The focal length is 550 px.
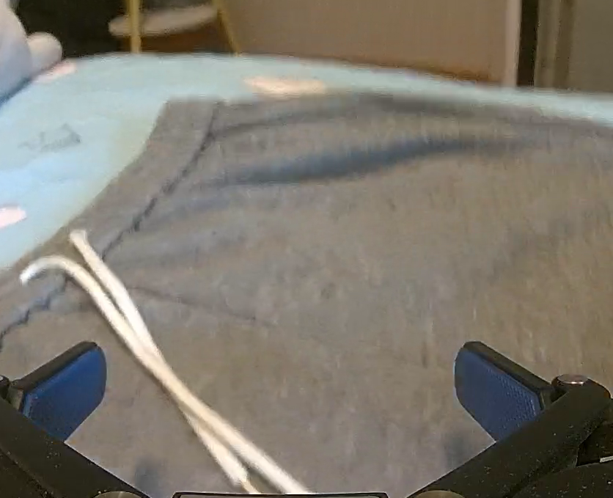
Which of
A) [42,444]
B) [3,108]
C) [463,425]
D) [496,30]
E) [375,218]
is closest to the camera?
[42,444]

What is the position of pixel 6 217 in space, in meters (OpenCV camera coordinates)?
(-0.190, -0.018, 0.311)

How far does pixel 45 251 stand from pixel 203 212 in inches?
3.39

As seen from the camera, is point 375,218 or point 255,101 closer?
point 375,218

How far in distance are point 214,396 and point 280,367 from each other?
0.087 ft

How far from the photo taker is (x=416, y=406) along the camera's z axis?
181mm

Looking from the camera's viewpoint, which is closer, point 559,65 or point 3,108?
point 3,108

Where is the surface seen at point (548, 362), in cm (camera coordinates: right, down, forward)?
(9.1, 4.3, 18.9)

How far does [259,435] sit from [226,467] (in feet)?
0.055

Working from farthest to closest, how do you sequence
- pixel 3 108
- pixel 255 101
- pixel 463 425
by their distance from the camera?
pixel 3 108, pixel 255 101, pixel 463 425

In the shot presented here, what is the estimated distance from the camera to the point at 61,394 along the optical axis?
0.350 ft

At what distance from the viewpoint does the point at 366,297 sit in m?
0.227

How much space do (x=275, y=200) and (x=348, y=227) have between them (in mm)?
43

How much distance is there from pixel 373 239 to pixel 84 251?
0.136 m

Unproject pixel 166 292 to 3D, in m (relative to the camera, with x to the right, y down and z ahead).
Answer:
(-0.060, 0.019, 0.232)

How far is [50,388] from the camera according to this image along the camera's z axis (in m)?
0.103

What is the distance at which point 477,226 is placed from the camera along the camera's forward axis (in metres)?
0.261

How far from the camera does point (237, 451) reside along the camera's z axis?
168mm

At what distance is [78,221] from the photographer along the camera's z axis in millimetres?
278

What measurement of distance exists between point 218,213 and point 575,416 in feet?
0.712

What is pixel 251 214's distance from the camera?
0.902ft

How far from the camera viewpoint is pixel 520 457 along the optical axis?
0.073m
